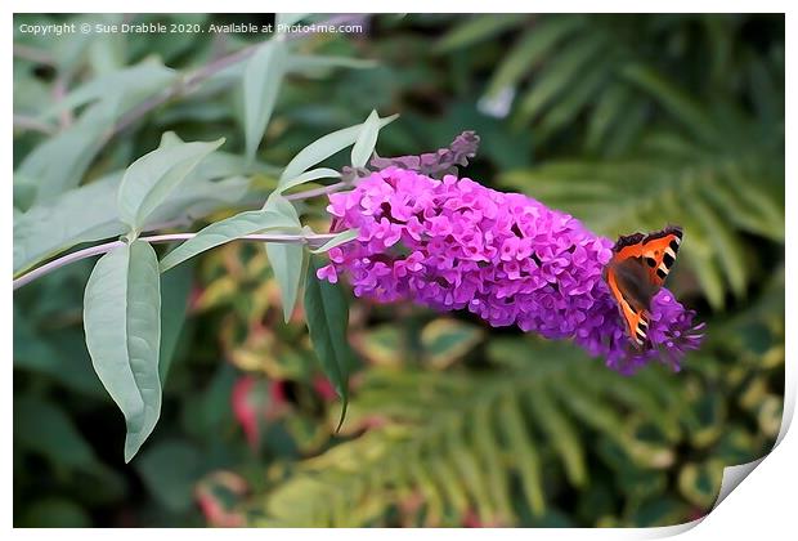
- how wide would u say the green leaflet at (x=128, y=336) is
- Just about 2.5 cm.
- Could a parallel gripper set to 3 cm close around the buddleia flower cluster? Write 1 for yes and 0 for no.
- 0
- checking depth order, the plant stem at (x=158, y=238) or the fern frond at (x=473, y=443) nearer the camera?
- The plant stem is nearer.
- What's the z-distance of the buddleia flower cluster from the camera?
- Estimated at 54.6 cm.
- Which object is longer along its longest side, the buddleia flower cluster or the green leaflet at (x=128, y=336)?
- I'd go with the buddleia flower cluster.
